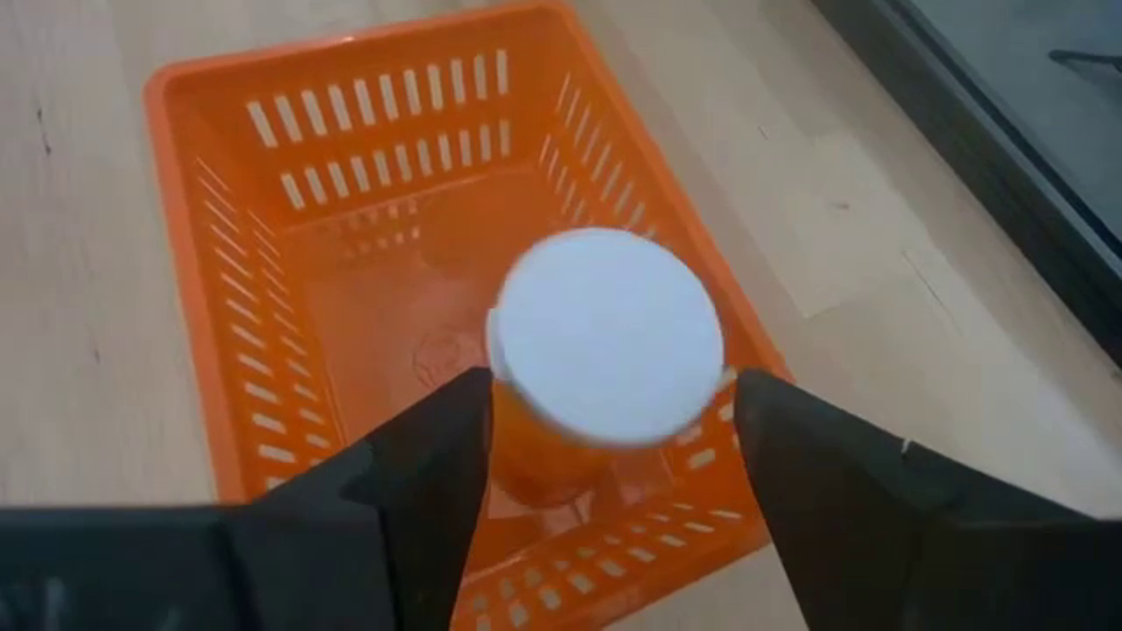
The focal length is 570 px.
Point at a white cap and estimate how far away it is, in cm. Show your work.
Location: (605, 344)
Endpoints: (505, 284), (713, 388)
Size in the image = √((713 − 505)² + (388 − 284)²) = 233 px
Actual size ≈ 3.7 cm
Depth = focal length × actual size / size in the image = 570 × 3.7 / 233 = 9.1 cm
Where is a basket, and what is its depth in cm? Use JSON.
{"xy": [379, 155], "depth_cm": 17.9}
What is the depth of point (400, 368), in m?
0.17
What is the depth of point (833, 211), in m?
0.21
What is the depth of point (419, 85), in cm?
16.7
